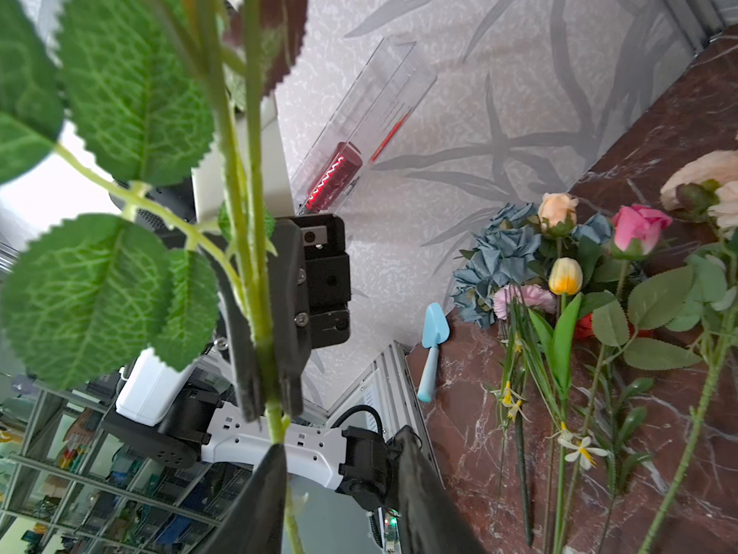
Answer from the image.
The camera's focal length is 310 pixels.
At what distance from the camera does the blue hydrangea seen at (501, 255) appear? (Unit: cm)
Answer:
43.6 centimetres
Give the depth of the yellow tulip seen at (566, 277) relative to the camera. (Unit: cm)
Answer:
40.8 centimetres
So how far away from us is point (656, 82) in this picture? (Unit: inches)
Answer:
23.3 inches
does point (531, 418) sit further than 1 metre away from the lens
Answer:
no
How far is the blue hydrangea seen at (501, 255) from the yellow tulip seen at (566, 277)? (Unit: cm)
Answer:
7.6 centimetres
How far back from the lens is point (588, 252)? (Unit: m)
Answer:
0.421 metres
